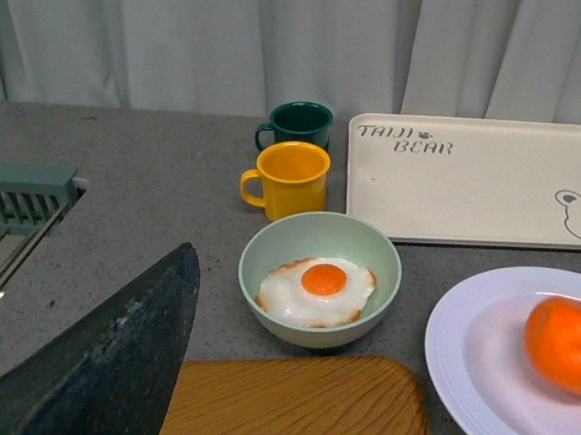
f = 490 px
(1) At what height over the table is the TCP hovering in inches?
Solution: The tips are 10.8 inches up.
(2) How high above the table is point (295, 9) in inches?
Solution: It's 6.5 inches up.
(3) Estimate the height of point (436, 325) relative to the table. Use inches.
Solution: It's 1.4 inches up.
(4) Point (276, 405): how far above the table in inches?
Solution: Its height is 0.6 inches.
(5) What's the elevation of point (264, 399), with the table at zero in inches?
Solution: It's 0.6 inches up.
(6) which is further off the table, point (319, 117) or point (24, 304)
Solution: It's point (319, 117).
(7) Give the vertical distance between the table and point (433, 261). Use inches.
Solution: Its height is 0.0 inches.
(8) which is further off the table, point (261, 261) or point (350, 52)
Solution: Point (350, 52) is higher.
